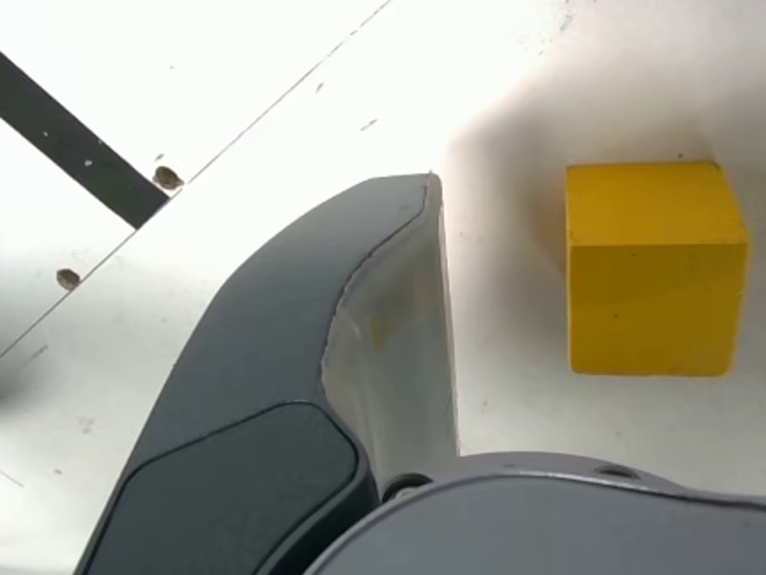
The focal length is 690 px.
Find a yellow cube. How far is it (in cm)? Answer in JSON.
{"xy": [655, 268], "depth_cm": 15.7}
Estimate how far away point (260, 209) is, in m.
0.213
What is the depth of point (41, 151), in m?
0.213
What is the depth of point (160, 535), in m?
0.064
